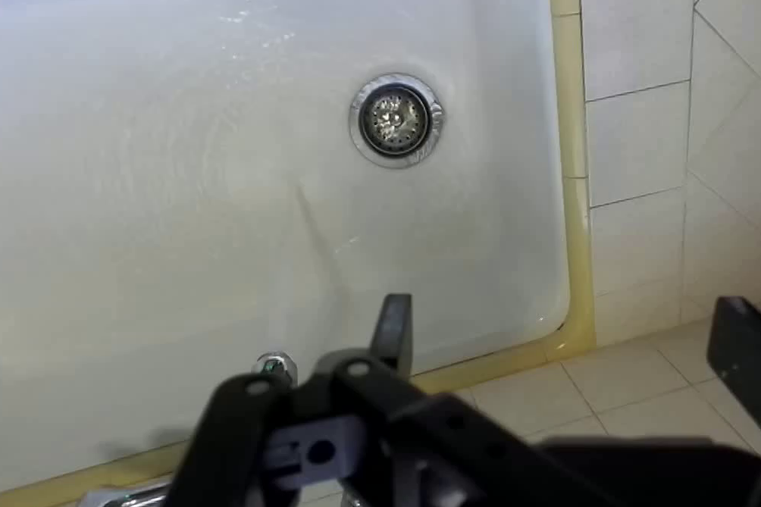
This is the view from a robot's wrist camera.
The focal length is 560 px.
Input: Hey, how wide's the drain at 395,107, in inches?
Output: about 4.4 inches
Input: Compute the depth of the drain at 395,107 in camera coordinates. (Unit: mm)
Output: about 662 millimeters
